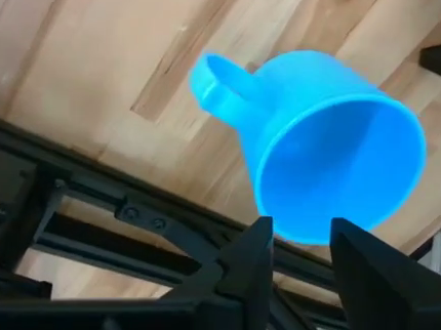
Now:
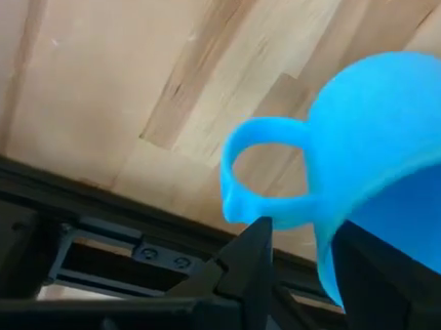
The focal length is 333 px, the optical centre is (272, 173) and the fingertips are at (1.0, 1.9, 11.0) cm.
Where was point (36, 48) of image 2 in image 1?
[55, 26]
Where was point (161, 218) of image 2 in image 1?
[140, 186]
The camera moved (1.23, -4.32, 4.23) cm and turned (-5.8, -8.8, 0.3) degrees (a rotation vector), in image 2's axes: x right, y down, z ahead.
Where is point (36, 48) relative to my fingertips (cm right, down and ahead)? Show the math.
In image 1: (55, 26)
Lens distortion: small
Corrected for the turn = (55, 26) rotated by (5.8, 8.8, -0.3) degrees = (113, -1)
Parallax in x = 113 - 36 = 77 px
Pixels from centre = 113 - 272 = -159 px
Depth = (focal length * move right - pixels from centre * move ahead) / parallax = (333 * 1.23 - (-159) * 4.23) / 77 = (409.59 - (-672.57)) / 77 = 1082.16 / 77 = 14.1 cm
Right of the camera: about -10.2 cm
Down from the camera: about -5.3 cm
From the fingertips = (right, down, depth) - fingertips = (-10.2, -5.3, 14.1) - (1.0, 1.9, 11.0) = (-11.2, -7.2, 3.1) cm
Would closing now pinch that exact spot? no
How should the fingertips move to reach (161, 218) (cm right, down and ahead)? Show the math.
In image 1: (140, 186)
Lens distortion: small
Corrected for the turn = (140, 186) rotated by (5.8, 8.8, -0.3) degrees = (196, 153)
Parallax in y = 153 - 218 = -65 px
Pixels from centre = 153 - 173 = -20 px
Depth = (focal length * move down - pixels from centre * move ahead) / parallax = (333 * (-4.32) - (-20) * 4.23) / (-65) = (-1438.56 - (-84.6)) / (-65) = -1353.96 / (-65) = 20.8 cm
Right of the camera = (x - centre x) * depth / focal length = (161 - 272) * 20.8 / 333 = -6.9 cm
Down from the camera = (y - centre y) * depth / focal length = (218 - 173) * 20.8 / 333 = 2.8 cm
From the fingertips = (right, down, depth) - fingertips = (-6.9, 2.8, 20.8) - (1.0, 1.9, 11.0) = (-7.9, 0.9, 9.8) cm
Would closing now pinch that exact spot? no
